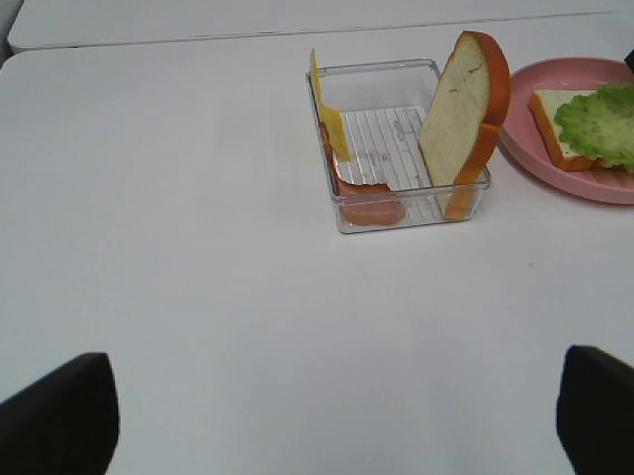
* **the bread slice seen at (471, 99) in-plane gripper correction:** Right by 11.1 cm and up by 2.4 cm
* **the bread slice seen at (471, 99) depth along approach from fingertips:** 34.5 cm
